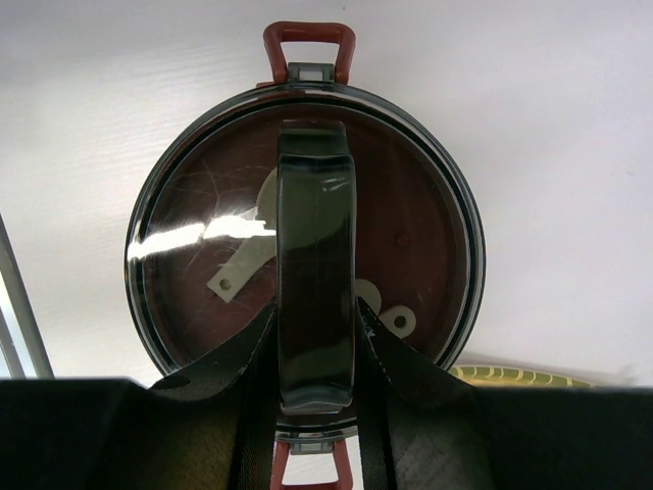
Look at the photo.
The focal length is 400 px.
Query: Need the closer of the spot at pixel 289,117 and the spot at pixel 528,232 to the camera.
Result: The spot at pixel 289,117.
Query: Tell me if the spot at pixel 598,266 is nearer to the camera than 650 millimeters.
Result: Yep.
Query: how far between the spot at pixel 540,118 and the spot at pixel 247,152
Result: 302 millimeters.
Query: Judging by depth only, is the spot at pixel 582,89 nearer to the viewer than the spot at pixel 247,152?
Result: Nope.
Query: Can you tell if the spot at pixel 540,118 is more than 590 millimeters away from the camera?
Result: Nope.
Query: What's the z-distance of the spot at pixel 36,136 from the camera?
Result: 306 millimeters.
